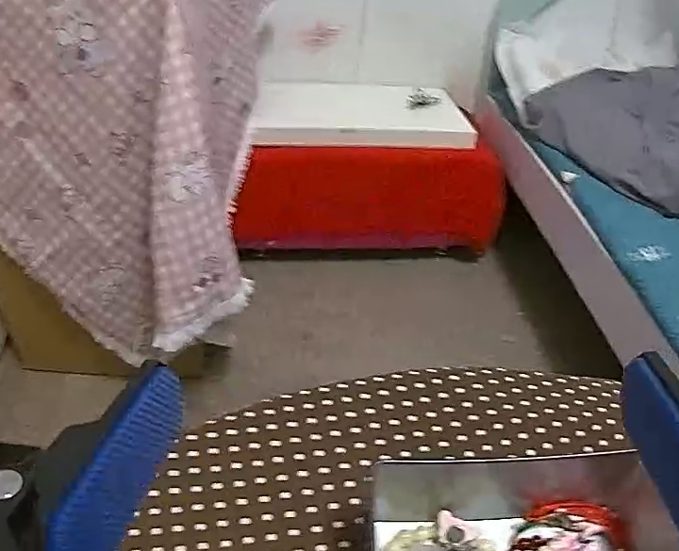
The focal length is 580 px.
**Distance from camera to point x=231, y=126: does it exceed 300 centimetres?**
no

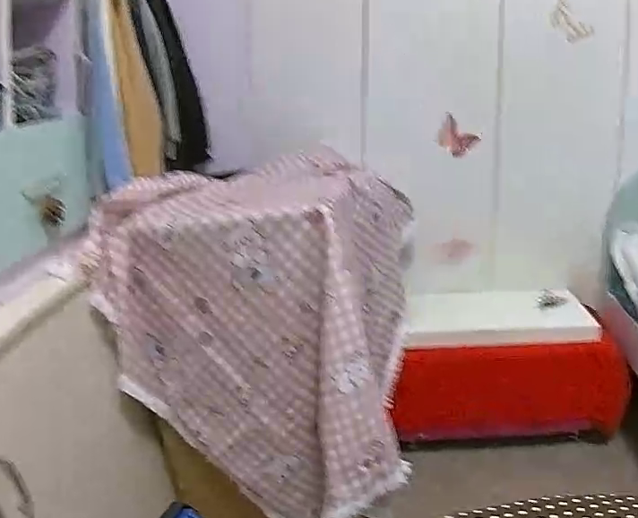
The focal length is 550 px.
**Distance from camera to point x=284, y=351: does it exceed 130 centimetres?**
no

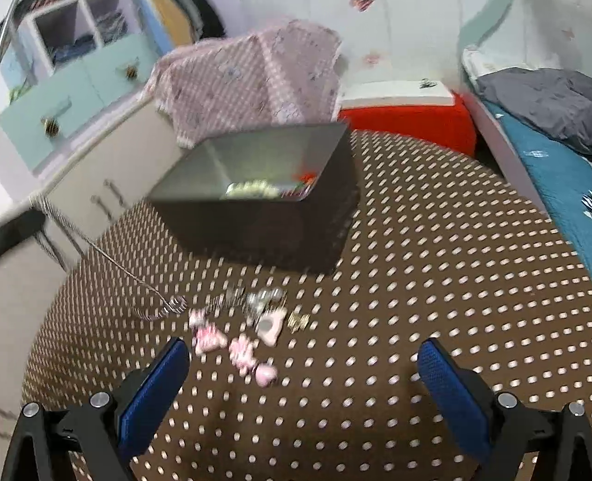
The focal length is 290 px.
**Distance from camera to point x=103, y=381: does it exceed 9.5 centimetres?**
yes

